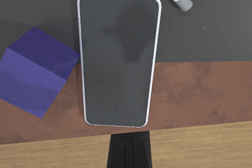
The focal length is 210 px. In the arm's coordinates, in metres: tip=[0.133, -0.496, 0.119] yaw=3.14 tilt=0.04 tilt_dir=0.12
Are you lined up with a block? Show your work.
Block: pixel (33, 71)
Where the gripper would land: (130, 89)
Gap right in the image ≈ -0.070 m
Gap up in the image ≈ 0.043 m
Image right, in the arm's axes = (cos(yaw), sin(yaw)) = (cos(3.14), sin(3.14)) = (-1.000, 0.002)
Image up, in the arm's axes = (-sin(yaw), cos(yaw)) = (-0.002, -1.000)
Move = gap right × image right + gap up × image up = -0.070 × (-1.000, 0.002) + 0.043 × (-0.002, -1.000) = (0.070, -0.043) m
Goal = tip + move = (0.133, -0.496) + (0.070, -0.043) = (0.203, -0.539) m
Distance to move = √(0.070² + (-0.043)²) = 0.082 m
Lined up (within 0.02 m)? 0.082 ≥ 0.02, so no
